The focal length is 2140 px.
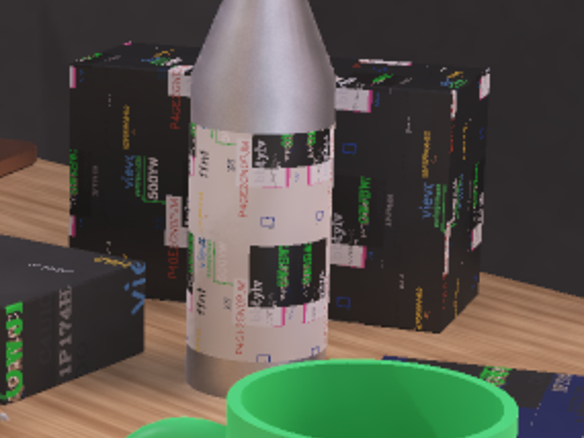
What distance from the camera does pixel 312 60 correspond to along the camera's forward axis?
75.6 cm

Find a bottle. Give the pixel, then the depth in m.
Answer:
[259,172], 0.754 m

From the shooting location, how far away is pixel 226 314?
768mm

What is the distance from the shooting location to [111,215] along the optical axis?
900 millimetres

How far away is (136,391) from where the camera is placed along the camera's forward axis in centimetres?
77.9

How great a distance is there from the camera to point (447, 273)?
86.6cm

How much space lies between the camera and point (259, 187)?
0.76 meters

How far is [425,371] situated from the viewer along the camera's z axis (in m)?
0.51

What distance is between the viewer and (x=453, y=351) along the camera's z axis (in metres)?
0.84
